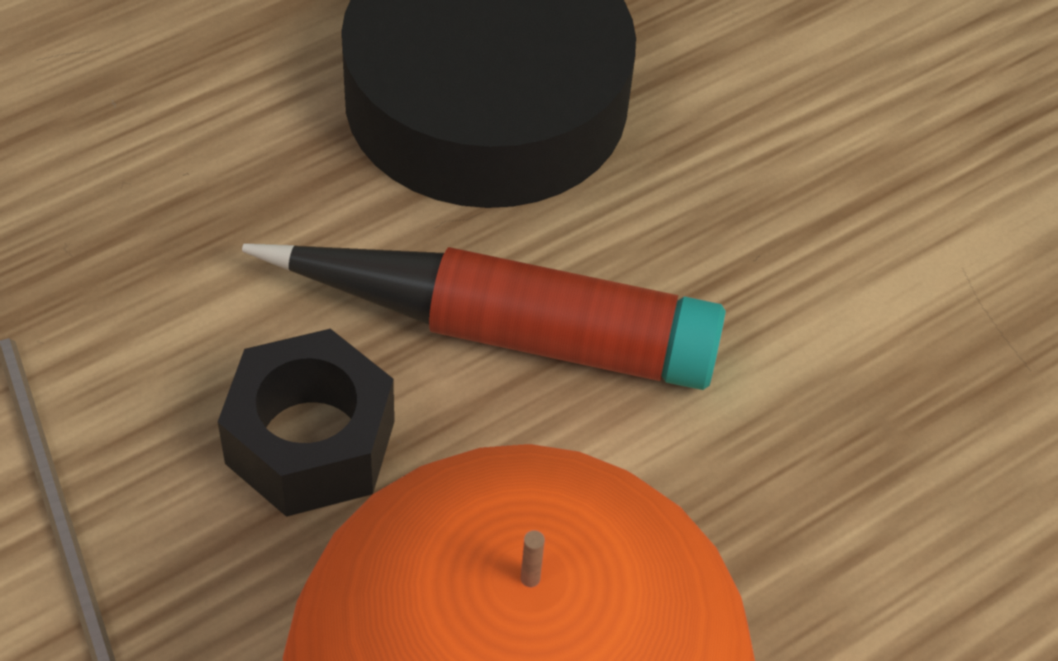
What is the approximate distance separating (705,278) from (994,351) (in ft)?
0.176

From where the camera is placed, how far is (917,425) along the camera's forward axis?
1.029ft

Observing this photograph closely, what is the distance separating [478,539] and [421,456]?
77mm

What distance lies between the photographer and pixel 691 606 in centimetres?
23.1

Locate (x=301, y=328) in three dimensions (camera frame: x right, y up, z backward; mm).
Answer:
(-40, 0, -319)

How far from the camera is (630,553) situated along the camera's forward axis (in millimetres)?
230

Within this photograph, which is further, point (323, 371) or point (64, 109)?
point (64, 109)

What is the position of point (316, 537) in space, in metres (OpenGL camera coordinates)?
(-0.035, -0.034, -0.295)

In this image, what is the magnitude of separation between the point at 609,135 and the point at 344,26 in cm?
5.4

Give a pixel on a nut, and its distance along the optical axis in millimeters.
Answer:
(295, 383), 305 millimeters

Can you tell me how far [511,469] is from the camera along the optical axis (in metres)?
0.240

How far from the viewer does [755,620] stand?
0.290 metres

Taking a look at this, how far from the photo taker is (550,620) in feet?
0.731

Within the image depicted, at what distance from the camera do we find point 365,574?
231 mm

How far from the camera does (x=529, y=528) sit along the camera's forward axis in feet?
0.756

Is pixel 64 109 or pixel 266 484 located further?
pixel 64 109

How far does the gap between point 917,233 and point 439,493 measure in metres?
0.138

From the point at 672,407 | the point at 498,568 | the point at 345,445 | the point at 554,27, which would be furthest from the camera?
the point at 554,27
